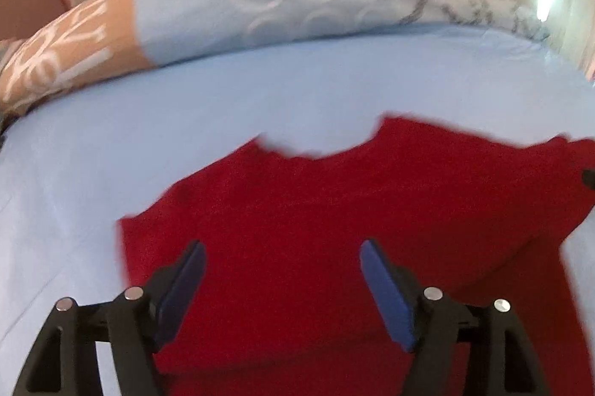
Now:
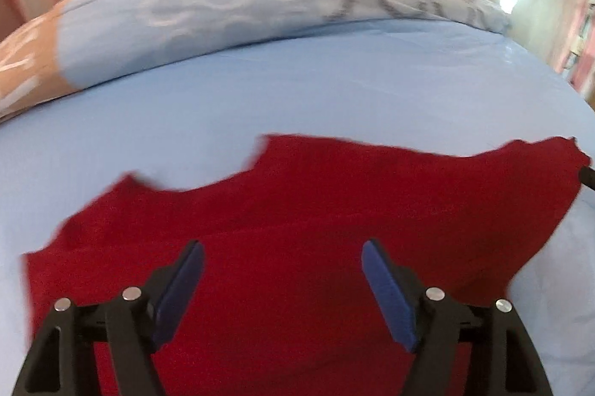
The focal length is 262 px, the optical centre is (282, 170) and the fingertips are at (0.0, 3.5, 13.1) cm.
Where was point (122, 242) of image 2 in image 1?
[247, 206]
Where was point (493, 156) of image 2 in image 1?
[544, 148]
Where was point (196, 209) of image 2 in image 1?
[324, 175]
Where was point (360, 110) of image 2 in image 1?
[444, 101]
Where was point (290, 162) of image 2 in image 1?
[405, 137]
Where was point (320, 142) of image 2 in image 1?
[428, 122]
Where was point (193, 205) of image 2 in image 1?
[322, 171]
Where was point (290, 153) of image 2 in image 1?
[407, 128]
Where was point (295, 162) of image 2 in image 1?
[409, 137]
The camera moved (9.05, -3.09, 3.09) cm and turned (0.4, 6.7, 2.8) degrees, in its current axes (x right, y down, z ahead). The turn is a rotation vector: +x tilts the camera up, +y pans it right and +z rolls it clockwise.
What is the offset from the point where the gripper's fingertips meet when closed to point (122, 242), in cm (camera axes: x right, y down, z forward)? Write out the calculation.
Same point in image 1: (247, 206)
Lens distortion: too large to triangulate
Estimated depth: about 19.1 cm
Right of the camera: about -13.9 cm
Down from the camera: about 6.3 cm
Offset = (right, down, depth) - fingertips = (-13.9, 6.3, 19.1) - (0.0, 3.5, 13.1) = (-13.9, 2.8, 6.0) cm
Would closing now pinch that exact spot? no
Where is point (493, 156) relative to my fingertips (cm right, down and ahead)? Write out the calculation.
Same point in image 1: (544, 148)
Lens distortion: too large to triangulate
Estimated depth: about 21.8 cm
Right of the camera: about 23.3 cm
Down from the camera: about -1.6 cm
Offset = (right, down, depth) - fingertips = (23.3, -1.6, 21.8) - (0.0, 3.5, 13.1) = (23.3, -5.1, 8.7) cm
Would closing now pinch that exact spot? no
